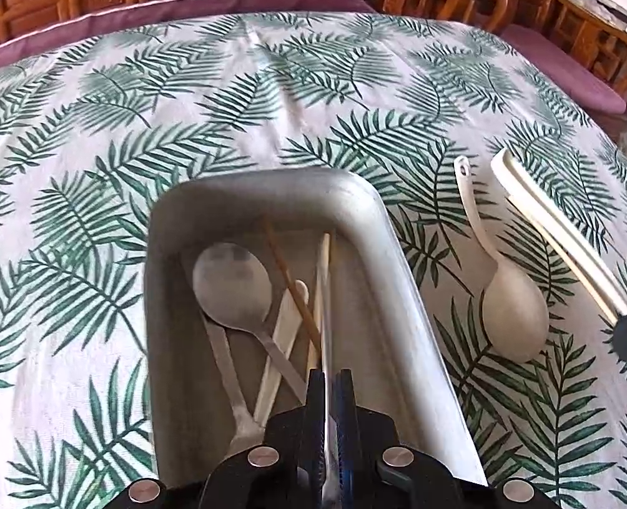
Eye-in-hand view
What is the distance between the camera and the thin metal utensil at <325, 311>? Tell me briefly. It's roughly 214mm from the lens.
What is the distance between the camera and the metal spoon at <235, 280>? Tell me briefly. It's roughly 208mm from the lens.
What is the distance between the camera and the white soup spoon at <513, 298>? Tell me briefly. It's roughly 215mm from the lens.
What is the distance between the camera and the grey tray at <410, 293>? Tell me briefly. It's roughly 175mm from the lens.
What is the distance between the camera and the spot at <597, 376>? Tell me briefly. It's roughly 211mm from the lens.
